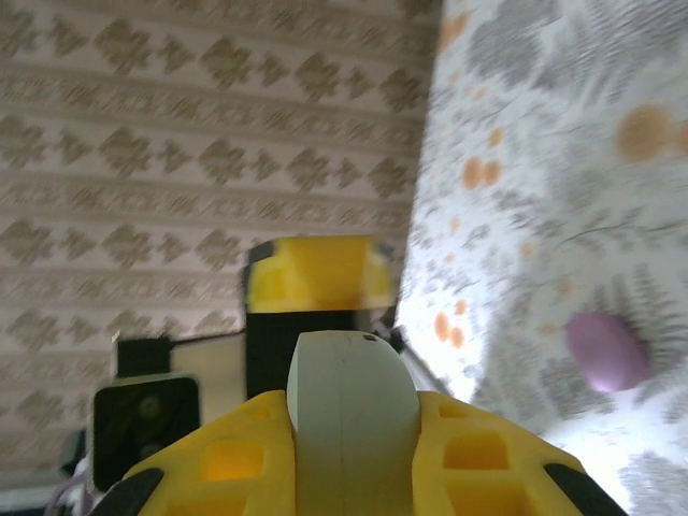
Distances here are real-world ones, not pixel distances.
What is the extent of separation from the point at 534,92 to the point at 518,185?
89mm

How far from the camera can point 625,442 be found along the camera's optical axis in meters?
0.300

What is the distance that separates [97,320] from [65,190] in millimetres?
208

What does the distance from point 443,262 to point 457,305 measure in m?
0.066

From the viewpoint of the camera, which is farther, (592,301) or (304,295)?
(592,301)

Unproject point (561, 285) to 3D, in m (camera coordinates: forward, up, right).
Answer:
(0.362, -0.024, 0.186)

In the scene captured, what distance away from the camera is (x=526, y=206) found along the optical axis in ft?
1.344

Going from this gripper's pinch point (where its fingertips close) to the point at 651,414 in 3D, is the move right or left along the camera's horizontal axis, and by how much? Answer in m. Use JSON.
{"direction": "right", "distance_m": 0.206}

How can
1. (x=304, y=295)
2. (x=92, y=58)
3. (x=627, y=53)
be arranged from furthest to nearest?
(x=92, y=58) > (x=627, y=53) > (x=304, y=295)

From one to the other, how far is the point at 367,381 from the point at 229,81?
63.0 centimetres

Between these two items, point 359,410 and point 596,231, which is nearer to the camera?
point 359,410

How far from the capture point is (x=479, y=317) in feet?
1.565

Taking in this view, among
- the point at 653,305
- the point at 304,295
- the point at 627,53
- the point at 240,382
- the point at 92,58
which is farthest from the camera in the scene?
the point at 92,58

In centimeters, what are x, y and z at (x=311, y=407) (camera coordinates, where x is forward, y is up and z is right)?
(7.6, -2.7, -0.6)

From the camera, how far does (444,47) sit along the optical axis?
578 mm

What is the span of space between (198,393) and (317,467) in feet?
0.427

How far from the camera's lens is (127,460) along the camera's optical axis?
159 millimetres

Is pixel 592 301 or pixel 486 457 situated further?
pixel 592 301

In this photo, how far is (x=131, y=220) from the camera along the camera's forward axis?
635 mm

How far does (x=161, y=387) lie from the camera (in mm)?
170

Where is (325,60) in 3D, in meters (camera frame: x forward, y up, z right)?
(0.640, 0.301, -0.034)

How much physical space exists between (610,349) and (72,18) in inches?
27.93

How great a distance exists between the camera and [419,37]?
0.664m

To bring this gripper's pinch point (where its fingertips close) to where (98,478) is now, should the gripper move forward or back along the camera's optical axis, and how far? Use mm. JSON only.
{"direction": "forward", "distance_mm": 60}

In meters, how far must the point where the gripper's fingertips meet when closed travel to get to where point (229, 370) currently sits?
0.120

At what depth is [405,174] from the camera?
72.4 centimetres

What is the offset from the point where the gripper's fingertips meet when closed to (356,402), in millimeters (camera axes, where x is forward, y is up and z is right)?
(-17, 9, 1)
